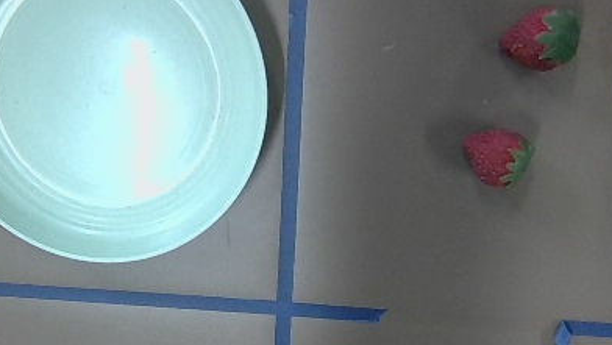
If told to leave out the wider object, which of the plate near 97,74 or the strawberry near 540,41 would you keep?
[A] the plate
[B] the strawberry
B
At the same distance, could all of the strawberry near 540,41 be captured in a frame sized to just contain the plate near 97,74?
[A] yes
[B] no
A
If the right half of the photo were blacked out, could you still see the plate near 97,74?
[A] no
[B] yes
B
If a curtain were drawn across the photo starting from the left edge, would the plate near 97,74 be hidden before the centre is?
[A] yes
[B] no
A
